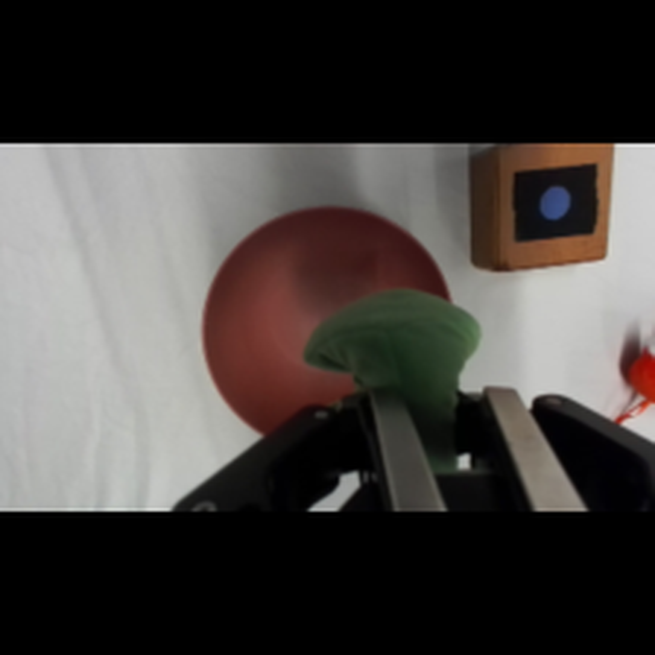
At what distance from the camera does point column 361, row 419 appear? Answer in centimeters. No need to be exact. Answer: Point column 361, row 419 sits about 12 centimeters away.
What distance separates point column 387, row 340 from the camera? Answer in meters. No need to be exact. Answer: Its depth is about 0.13 meters.
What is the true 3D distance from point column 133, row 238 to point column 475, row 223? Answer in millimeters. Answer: About 271 millimeters.
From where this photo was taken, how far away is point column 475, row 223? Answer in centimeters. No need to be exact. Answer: I'd say 28 centimeters.
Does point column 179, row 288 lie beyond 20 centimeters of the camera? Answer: yes
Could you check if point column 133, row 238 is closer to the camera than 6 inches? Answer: no
